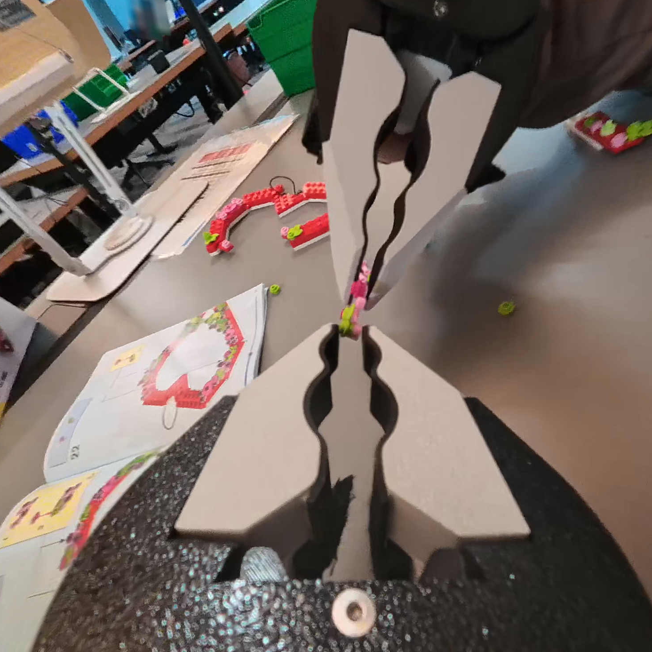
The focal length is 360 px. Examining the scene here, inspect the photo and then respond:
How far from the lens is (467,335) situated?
18.8 cm

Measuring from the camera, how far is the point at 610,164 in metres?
0.224

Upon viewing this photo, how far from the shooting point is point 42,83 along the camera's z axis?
42.6 cm

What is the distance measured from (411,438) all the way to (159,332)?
0.974ft

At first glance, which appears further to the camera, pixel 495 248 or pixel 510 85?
pixel 495 248

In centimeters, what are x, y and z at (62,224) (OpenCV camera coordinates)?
(-102.3, -37.6, 154.5)

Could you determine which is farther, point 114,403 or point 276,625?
point 114,403

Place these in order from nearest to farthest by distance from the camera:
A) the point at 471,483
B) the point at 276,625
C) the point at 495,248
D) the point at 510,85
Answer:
the point at 276,625 < the point at 471,483 < the point at 510,85 < the point at 495,248

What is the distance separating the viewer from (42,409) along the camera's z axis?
0.326 meters

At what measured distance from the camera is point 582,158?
239 millimetres

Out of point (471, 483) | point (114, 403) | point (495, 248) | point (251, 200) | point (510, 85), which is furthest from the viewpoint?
point (251, 200)

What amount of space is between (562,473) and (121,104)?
2.054m

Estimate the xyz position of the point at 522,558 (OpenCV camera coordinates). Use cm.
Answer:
(3.3, 3.9, 5.4)

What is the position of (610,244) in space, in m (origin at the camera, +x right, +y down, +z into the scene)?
(0.152, -0.041, 0.185)

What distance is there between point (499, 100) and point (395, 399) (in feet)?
0.438

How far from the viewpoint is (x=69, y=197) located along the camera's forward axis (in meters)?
1.506

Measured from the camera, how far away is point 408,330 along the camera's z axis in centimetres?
20.8

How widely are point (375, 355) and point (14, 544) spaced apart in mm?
245

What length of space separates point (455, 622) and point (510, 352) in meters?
0.149

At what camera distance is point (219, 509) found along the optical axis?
0.065 metres

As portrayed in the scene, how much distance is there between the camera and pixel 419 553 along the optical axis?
0.065m

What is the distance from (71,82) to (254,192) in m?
0.247
